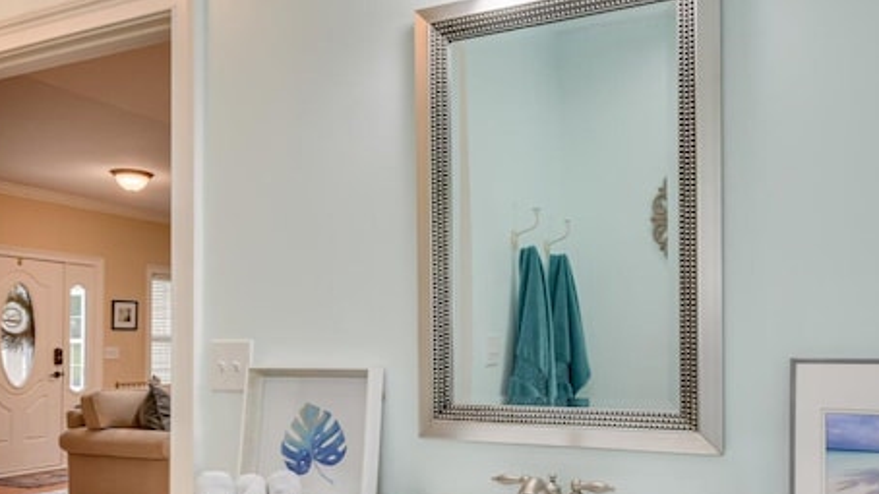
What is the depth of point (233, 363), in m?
2.070
